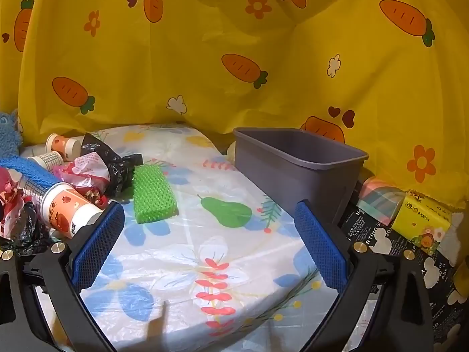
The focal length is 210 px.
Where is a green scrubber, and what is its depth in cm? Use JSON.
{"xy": [155, 202], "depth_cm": 28.5}
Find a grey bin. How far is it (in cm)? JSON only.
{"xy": [295, 165], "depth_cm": 27.4}
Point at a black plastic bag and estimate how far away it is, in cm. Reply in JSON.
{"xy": [125, 171], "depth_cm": 31.4}
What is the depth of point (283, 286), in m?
0.17
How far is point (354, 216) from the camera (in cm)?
38.6
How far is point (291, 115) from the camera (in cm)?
67.1
